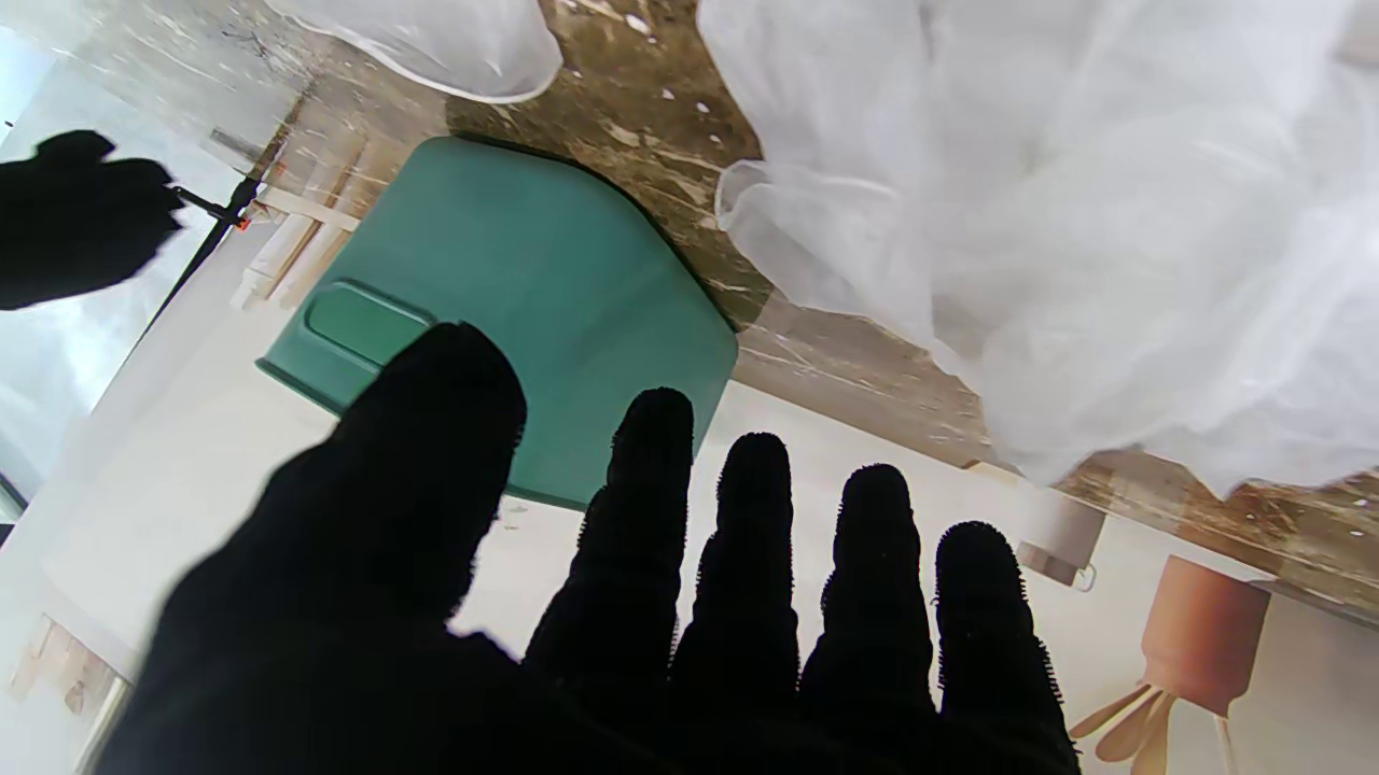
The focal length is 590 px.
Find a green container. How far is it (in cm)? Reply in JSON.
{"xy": [500, 243], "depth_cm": 26.0}
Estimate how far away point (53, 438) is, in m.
1.52
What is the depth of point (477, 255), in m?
0.26
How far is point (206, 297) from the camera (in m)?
0.92
